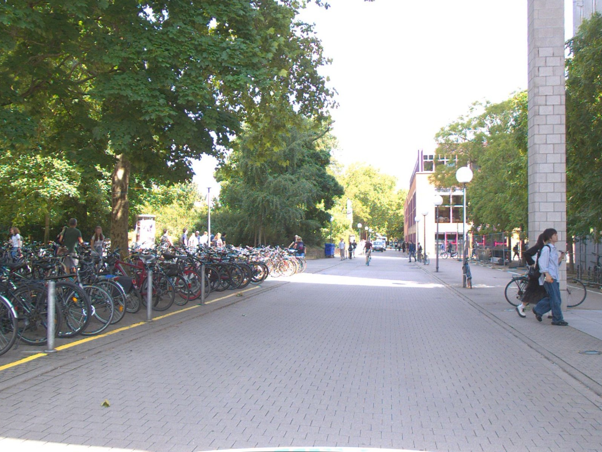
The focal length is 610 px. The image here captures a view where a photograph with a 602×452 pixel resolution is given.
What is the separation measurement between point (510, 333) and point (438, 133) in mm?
46083

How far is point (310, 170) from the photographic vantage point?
1999 inches

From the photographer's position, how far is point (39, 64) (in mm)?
9881

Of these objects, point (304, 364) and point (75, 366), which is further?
point (304, 364)

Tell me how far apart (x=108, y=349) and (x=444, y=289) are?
1373 centimetres

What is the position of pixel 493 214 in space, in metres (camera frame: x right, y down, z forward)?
(10.73, -0.62, 34.06)

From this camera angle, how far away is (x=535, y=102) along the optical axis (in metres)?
13.3

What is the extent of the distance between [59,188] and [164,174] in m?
18.4

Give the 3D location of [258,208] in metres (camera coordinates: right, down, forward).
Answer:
(-3.01, -1.18, 43.04)

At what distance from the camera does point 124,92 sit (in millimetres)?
8521

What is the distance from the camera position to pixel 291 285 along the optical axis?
64.7 ft

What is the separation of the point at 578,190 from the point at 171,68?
13124 mm

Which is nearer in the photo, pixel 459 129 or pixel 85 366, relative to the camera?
pixel 85 366

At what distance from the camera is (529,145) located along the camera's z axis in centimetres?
1381

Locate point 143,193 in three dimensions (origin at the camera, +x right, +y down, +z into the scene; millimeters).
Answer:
(-10473, -2095, 40236)

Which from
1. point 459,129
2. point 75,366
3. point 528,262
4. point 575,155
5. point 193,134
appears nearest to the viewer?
point 75,366

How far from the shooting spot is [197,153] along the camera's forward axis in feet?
39.3

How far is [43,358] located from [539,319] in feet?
28.8

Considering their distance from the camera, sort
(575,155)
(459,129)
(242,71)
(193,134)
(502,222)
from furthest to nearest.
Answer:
1. (459,129)
2. (502,222)
3. (575,155)
4. (193,134)
5. (242,71)

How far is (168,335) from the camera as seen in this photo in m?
9.09

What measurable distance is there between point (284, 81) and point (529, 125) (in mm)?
5713

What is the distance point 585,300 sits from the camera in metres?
15.3
